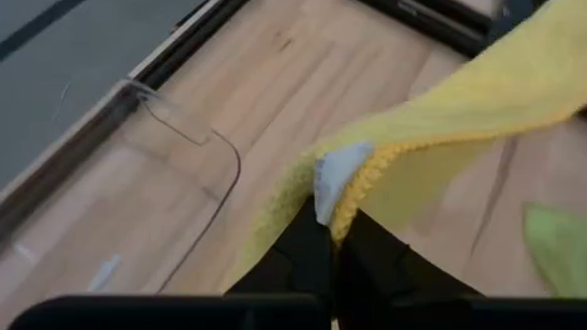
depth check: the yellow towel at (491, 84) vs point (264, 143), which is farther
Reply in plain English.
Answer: Probably point (264, 143).
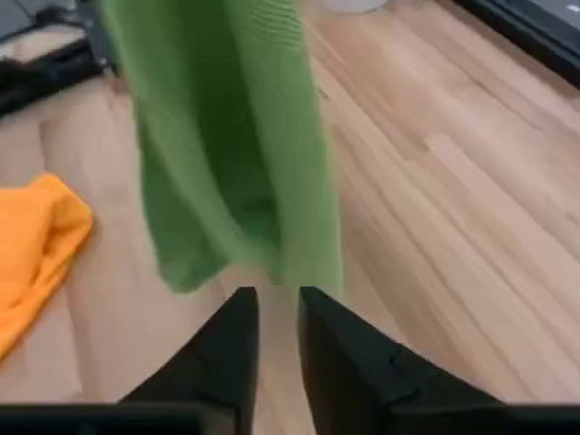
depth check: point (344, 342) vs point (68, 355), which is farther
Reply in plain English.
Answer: Probably point (68, 355).
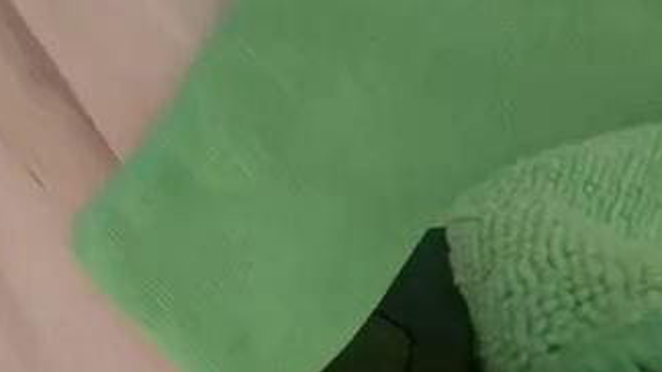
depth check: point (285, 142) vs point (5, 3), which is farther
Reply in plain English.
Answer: Probably point (5, 3).
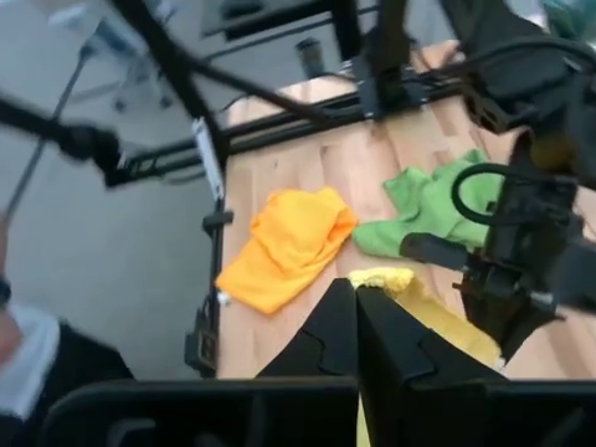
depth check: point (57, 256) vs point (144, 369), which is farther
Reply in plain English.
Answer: Probably point (57, 256).
